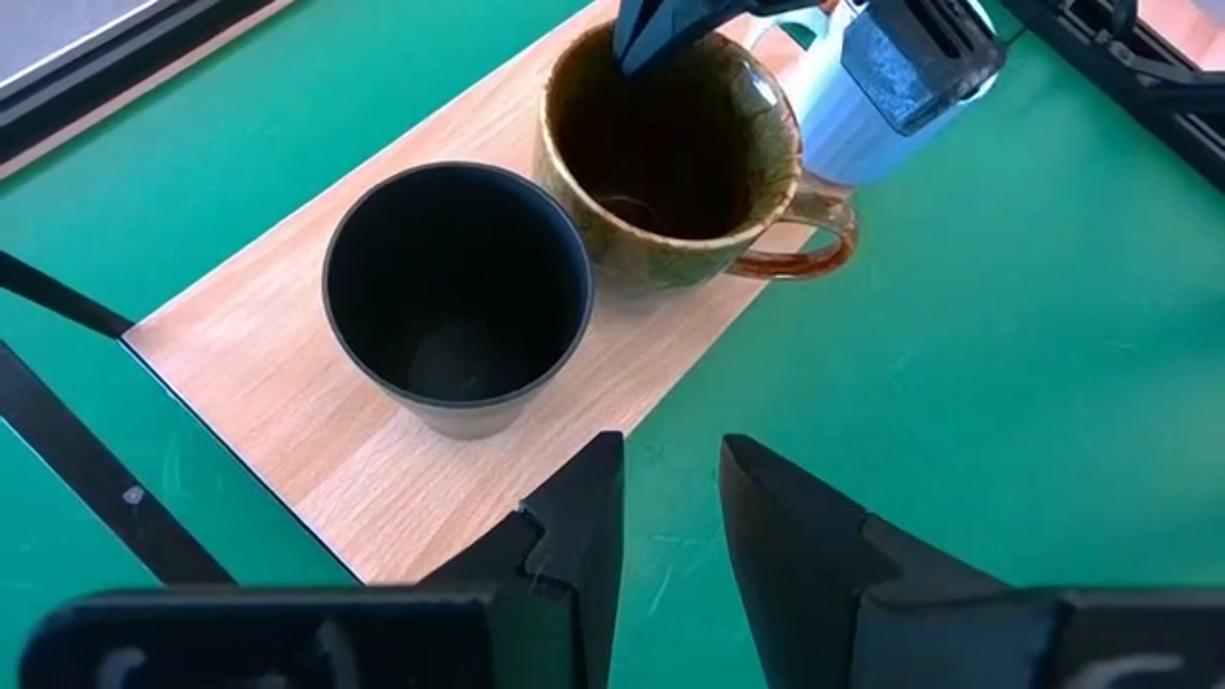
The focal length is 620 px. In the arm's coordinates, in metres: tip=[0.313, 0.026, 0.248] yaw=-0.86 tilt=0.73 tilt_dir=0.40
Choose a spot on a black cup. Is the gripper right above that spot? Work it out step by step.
Black cup: at (456, 268)
Going straight down, the gripper lands at: (518, 535)
Gap right in the picture ≈ -0.043 m
Gap up in the picture ≈ 0.097 m
Picture right, in the arm's axes = (cos(yaw), sin(yaw)) = (cos(-0.86), sin(-0.86)) = (0.652, -0.758)
Picture up, in the arm's axes = (-sin(yaw), cos(yaw)) = (0.758, 0.652)
Move = gap right × picture right + gap up × picture up = -0.043 × (0.652, -0.758) + 0.097 × (0.758, 0.652) = (0.045, 0.096) m
New position = tip + move = (0.313, 0.026) + (0.045, 0.096) = (0.358, 0.122) m
Distance to move = √(0.045² + 0.096²) = 0.106 m
Lined up (within 0.02 m)? 0.106 ≥ 0.02, so no
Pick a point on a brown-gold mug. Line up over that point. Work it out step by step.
Brown-gold mug: at (665, 161)
Going straight down, the gripper lands at: (518, 535)
Gap right in the picture ≈ 0.051 m
Gap up in the picture ≈ 0.171 m
Picture right, in the arm's axes = (cos(yaw), sin(yaw)) = (cos(-0.86), sin(-0.86)) = (0.652, -0.758)
Picture up, in the arm's axes = (-sin(yaw), cos(yaw)) = (0.758, 0.652)
Move = gap right × picture right + gap up × picture up = 0.051 × (0.652, -0.758) + 0.171 × (0.758, 0.652) = (0.163, 0.073) m
New position = tip + move = (0.313, 0.026) + (0.163, 0.073) = (0.476, 0.099) m
Distance to move = √(0.163² + 0.073²) = 0.179 m
Lined up before the move (within 0.02 m)? 0.179 ≥ 0.02, so no
